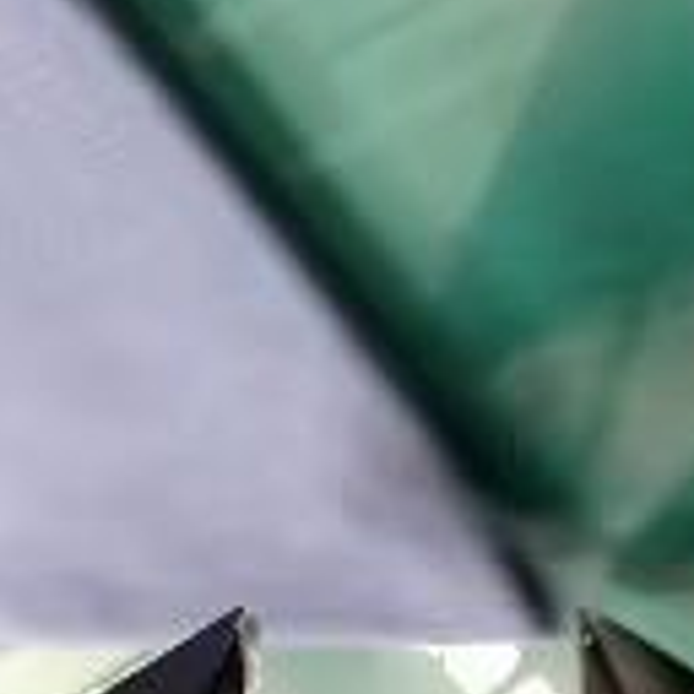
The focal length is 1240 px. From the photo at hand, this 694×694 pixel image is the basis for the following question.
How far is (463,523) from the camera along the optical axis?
0.164 metres

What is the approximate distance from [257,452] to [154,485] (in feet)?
0.081

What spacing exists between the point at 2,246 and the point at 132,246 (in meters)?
0.021

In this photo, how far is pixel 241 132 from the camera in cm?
13.7

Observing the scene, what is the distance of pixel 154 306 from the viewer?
6.36 inches

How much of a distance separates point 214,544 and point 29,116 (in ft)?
0.247

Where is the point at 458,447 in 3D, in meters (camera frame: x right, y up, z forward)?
(0.014, -0.013, 0.154)

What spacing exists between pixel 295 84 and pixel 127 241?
0.120ft

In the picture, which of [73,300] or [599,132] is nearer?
[599,132]

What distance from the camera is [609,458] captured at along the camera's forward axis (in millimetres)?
145

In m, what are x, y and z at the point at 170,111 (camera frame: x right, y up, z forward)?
(-0.019, 0.026, 0.139)

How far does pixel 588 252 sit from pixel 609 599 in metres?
0.056

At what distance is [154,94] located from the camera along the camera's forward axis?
0.138 m

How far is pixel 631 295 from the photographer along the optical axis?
0.128 metres

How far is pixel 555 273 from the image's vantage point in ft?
0.429

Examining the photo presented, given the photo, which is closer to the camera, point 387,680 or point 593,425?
point 593,425

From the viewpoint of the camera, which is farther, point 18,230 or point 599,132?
point 18,230

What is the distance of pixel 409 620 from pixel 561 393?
5.8 cm

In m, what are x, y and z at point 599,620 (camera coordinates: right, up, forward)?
(0.033, -0.036, 0.162)

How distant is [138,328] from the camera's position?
16.6 centimetres

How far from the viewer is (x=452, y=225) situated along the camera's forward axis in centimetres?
13.2
